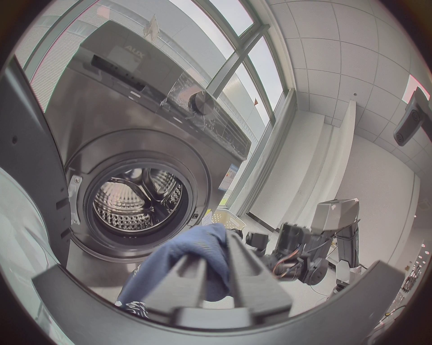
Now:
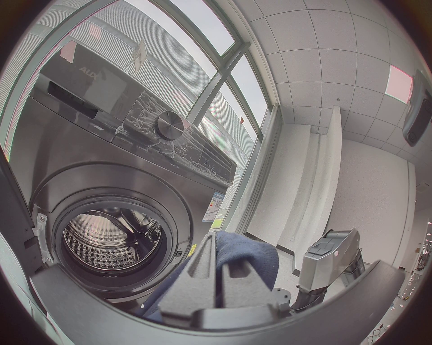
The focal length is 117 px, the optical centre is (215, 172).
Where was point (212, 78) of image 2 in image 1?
[228, 58]
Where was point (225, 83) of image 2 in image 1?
[241, 64]
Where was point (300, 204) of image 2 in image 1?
[304, 192]
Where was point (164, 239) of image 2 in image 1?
[184, 201]
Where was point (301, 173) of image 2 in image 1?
[309, 161]
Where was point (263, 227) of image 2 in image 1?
[266, 209]
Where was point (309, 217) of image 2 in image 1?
[311, 206]
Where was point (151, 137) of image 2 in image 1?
[189, 111]
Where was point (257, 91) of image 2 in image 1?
[274, 74]
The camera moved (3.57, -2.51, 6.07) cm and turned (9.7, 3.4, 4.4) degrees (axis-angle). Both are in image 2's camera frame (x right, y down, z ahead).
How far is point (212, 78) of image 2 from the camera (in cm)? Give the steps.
In image 1: (228, 58)
Lens distortion: too large to triangulate
Estimated depth ≈ 112.5 cm
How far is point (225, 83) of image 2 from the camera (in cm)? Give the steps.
In image 1: (241, 64)
Lens distortion: too large to triangulate
Estimated depth ≈ 124.0 cm
